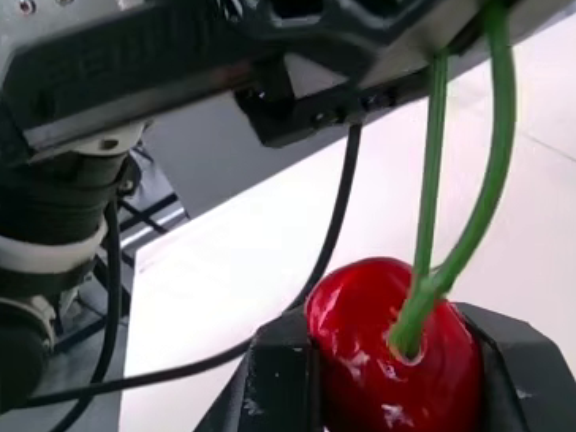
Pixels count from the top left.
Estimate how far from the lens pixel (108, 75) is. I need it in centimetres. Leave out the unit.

10.4

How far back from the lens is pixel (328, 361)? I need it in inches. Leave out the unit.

3.0

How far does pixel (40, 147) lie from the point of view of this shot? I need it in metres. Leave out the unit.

0.107

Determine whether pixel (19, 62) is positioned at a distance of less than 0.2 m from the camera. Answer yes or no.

yes

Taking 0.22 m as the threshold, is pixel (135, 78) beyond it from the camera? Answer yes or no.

no

